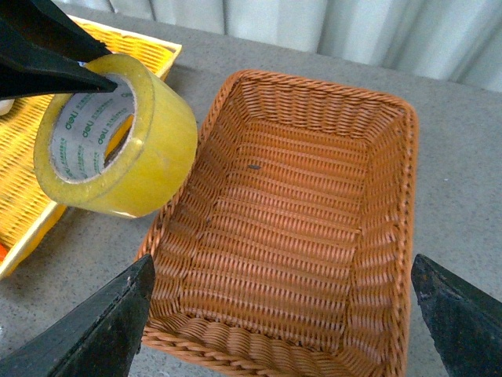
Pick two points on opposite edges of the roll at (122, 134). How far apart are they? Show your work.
Physical size ≈ 10.2 cm
Edge pixels: (63, 204), (166, 84)
Size in the image = √((166 − 63)² + (204 − 84)²) = 158 px
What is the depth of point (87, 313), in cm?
7.0
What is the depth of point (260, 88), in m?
0.414
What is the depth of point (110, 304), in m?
0.073
